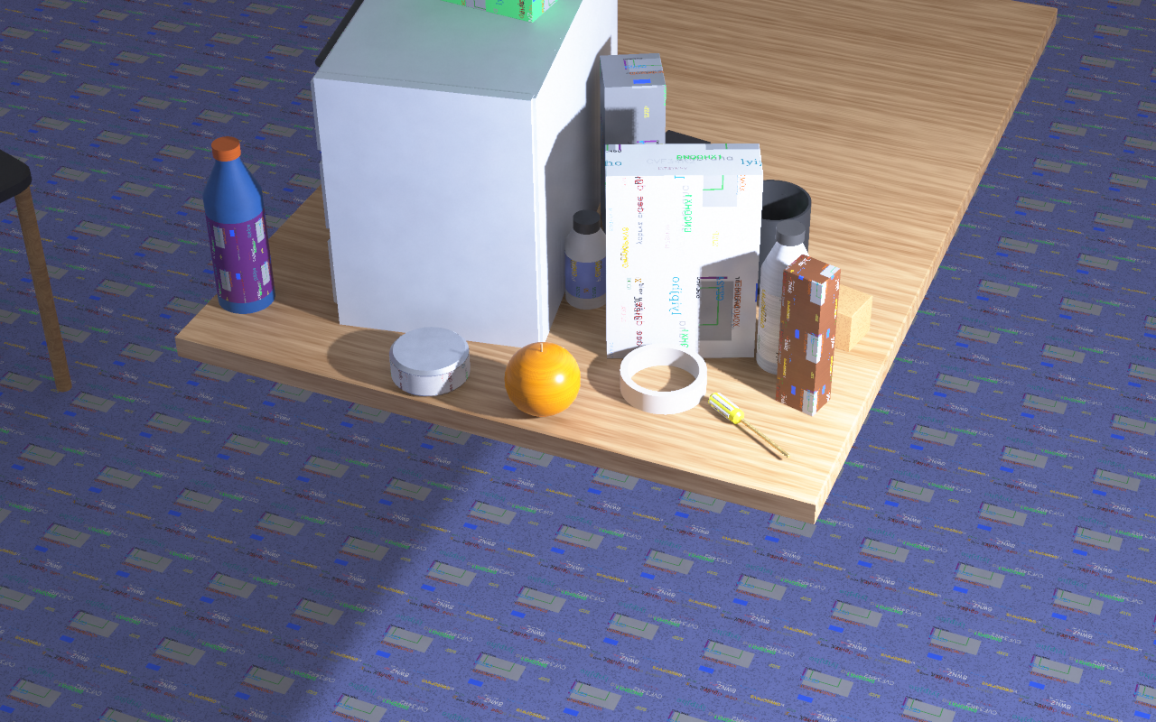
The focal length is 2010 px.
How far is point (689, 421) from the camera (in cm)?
208.9
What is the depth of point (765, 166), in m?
2.478
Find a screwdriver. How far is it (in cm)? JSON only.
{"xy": [737, 416], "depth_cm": 207.4}
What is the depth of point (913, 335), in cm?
373.4
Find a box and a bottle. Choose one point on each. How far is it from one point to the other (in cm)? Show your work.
Box: pixel (807, 334), depth ≈ 203.5 cm
Bottle: pixel (237, 232), depth ≈ 218.1 cm
Gap in the image plane ≈ 61.3 cm
Depth gap = 218.1 − 203.5 = 14.6 cm
Total distance = √(gap in the image plane² + depth gap²) = √(61.3² + 14.6²) = 63.0 cm
